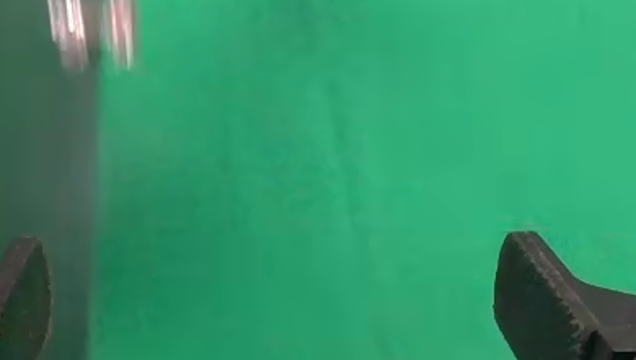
What's the spatial distance between the surface at x=625, y=264 and the surface at x=499, y=109?
A. 5.1 inches B. 3.5 inches C. 2.3 inches D. 1.6 inches
Answer: A
What is the depth value of the surface at x=410, y=98?
A. 20.2 inches B. 9.0 inches C. 13.5 inches
Answer: A
Could you tell me how far apart the surface at x=248, y=313 and the surface at x=142, y=10 really are?
A. 14.6 inches B. 10.1 inches
Answer: B
What depth would a depth sensor at the camera report for the surface at x=625, y=264?
A. 39.6 inches B. 87.0 inches C. 18.1 inches D. 8.2 inches
Answer: C
From the camera's point of view, which is nearer: the surface at x=142, y=10 or the surface at x=390, y=206?
A. the surface at x=142, y=10 B. the surface at x=390, y=206
Answer: B
how far is it the surface at x=390, y=206 to the surface at x=410, y=98
A. 0.7 inches B. 3.4 inches C. 1.6 inches
Answer: B
Where along the depth axis is the surface at x=248, y=313, counting from the camera?
A. 17.2 inches B. 36.3 inches
Answer: A
